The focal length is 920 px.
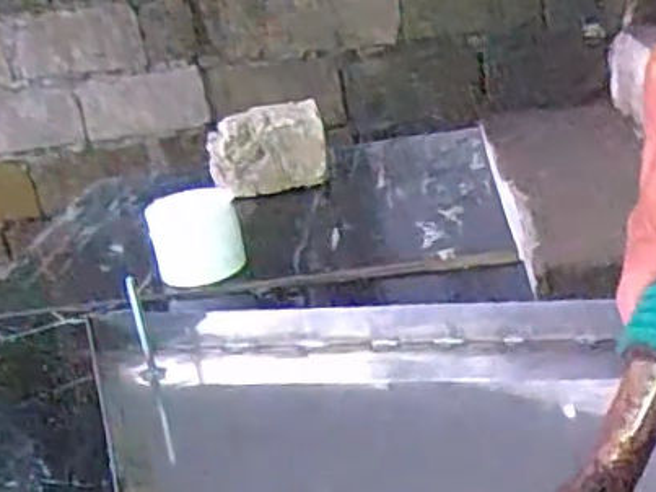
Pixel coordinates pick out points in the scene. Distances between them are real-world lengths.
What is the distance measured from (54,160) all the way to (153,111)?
1.127 feet

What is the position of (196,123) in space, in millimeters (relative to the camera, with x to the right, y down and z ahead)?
(-400, -373, 2804)

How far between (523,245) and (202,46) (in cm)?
126.4

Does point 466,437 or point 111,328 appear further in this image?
point 111,328

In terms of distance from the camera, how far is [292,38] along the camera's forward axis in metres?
2.67

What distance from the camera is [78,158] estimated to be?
9.378 ft

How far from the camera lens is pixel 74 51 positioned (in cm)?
271.0

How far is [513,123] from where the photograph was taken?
2637 millimetres

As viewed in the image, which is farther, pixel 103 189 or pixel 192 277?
pixel 103 189

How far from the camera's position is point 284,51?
2.69 meters

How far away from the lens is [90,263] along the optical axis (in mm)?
759

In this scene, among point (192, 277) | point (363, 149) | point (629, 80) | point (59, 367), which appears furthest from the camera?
point (629, 80)

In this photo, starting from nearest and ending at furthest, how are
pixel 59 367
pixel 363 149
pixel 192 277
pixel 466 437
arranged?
1. pixel 466 437
2. pixel 59 367
3. pixel 192 277
4. pixel 363 149

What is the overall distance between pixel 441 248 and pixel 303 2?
6.830ft

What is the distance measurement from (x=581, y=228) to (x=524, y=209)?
16.3cm

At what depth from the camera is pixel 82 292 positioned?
2.288 feet

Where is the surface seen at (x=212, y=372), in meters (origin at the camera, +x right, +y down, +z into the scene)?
(-0.072, 0.078, 0.574)

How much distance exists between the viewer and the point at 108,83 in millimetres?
2755

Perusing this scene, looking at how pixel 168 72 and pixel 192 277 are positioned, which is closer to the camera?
pixel 192 277

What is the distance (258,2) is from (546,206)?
1.07 metres

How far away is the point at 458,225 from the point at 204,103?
7.209 ft

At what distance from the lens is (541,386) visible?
508 mm

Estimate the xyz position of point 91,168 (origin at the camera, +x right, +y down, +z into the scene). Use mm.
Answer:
(-724, -237, 2843)
